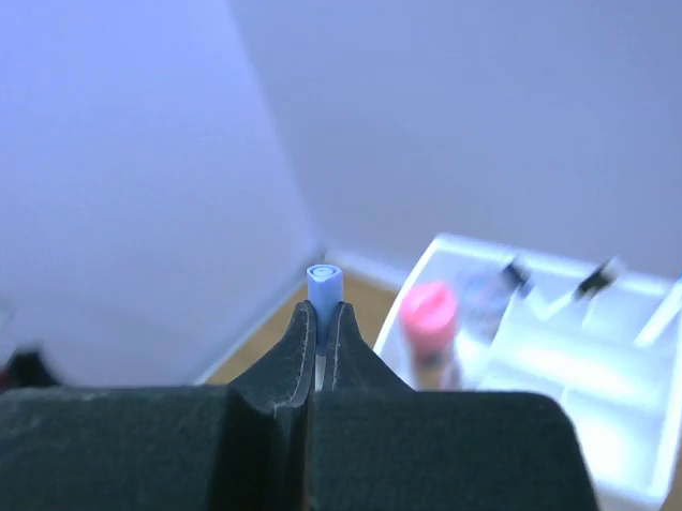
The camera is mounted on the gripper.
Query: Compute the depth difference, point (x=152, y=71) minus the blue-capped pen near (x=323, y=283). Report lengths in inches. Leave out the unit.
Result: 17.8
Query: How far from the camera would you say point (x=385, y=210) is, in inches? Leave out the unit.
Result: 28.6
Query: Depth order question: does point (x=431, y=306) come after point (x=293, y=228) going away from the camera? Yes or no?
Result: no
